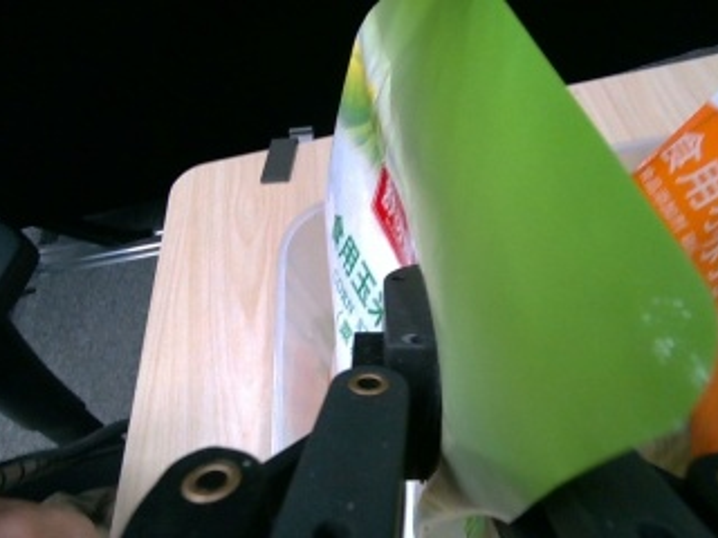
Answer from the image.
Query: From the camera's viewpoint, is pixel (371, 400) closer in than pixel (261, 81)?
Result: yes
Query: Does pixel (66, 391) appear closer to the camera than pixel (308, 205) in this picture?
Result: no
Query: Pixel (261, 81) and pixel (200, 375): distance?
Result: 65.3 cm
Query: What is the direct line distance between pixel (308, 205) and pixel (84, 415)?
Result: 34.2 cm
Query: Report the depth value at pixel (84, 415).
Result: 49.2 cm
